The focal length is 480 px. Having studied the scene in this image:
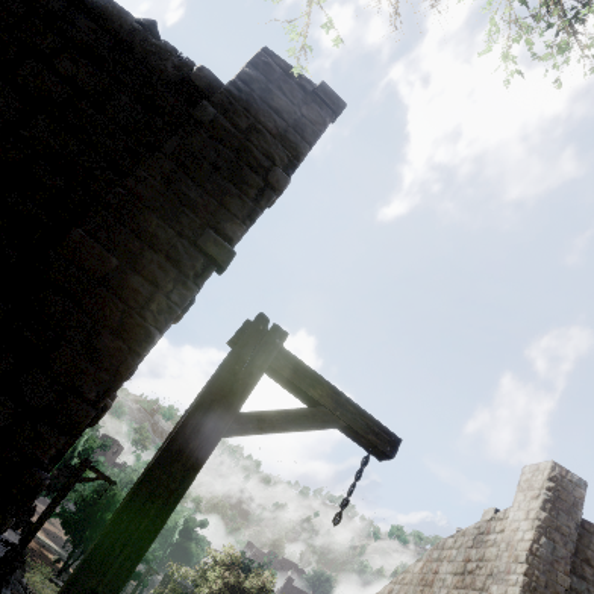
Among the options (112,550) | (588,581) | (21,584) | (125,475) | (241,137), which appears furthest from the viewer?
(125,475)

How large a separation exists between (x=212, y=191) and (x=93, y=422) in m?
2.90

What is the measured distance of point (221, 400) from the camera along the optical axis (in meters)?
3.25

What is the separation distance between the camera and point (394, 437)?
377 centimetres

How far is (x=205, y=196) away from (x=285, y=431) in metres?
3.17

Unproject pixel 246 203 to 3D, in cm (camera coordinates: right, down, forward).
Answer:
(-62, -106, 585)

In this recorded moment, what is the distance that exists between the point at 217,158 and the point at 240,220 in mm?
790

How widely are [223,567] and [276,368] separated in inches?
986

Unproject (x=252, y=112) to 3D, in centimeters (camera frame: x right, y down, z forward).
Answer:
(-59, -224, 639)

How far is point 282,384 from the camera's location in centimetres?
369

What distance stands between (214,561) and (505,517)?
17415 millimetres

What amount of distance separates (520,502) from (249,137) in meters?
14.0

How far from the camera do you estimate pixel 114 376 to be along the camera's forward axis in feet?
14.5

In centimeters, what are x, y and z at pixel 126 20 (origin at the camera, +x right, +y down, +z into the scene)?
(-214, -336, 642)

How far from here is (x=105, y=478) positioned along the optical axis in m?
17.1

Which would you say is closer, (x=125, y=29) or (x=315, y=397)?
(x=315, y=397)

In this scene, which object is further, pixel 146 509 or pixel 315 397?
pixel 315 397

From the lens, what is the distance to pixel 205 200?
559 centimetres

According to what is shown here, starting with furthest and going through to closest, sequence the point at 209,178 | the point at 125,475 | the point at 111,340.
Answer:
the point at 125,475
the point at 209,178
the point at 111,340

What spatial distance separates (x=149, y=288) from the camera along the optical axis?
4908 mm

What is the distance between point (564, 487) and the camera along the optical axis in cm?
1430

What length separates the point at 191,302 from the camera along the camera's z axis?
604 centimetres
